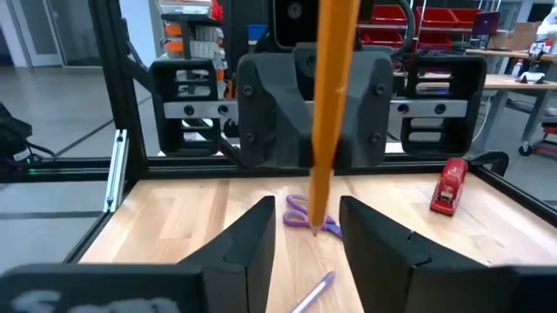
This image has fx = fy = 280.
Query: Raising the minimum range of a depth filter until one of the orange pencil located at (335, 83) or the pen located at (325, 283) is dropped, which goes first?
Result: the orange pencil
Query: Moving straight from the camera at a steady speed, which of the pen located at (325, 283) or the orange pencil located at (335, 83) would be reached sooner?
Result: the orange pencil
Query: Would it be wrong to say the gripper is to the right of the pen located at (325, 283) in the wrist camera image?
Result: yes
